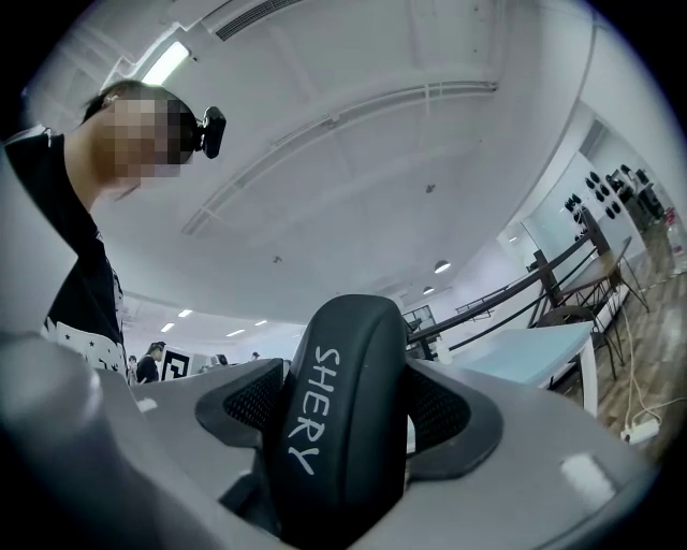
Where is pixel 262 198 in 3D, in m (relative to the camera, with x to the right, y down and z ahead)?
(-1.381, -1.395, 2.465)

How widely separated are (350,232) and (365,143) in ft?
6.885

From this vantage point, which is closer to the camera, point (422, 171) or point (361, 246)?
point (422, 171)

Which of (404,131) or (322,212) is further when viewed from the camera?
(322,212)

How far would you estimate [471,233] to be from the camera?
402.2 centimetres

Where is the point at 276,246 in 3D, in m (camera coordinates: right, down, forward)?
(-1.553, -0.767, 3.611)

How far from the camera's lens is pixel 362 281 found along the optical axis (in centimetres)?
671.0

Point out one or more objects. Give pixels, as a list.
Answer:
- case (340,376)

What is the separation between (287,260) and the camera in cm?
417.1

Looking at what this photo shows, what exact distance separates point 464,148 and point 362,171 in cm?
233.6

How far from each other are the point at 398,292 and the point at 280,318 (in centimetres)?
556.4

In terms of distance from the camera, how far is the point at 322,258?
4.622 meters

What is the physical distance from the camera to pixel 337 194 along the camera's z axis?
293.2 cm

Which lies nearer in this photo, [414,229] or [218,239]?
[218,239]

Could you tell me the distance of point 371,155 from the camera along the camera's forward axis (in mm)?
2360

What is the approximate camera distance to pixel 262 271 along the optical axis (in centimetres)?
383.1

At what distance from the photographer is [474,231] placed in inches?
150.93

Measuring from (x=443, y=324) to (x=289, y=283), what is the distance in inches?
167.73
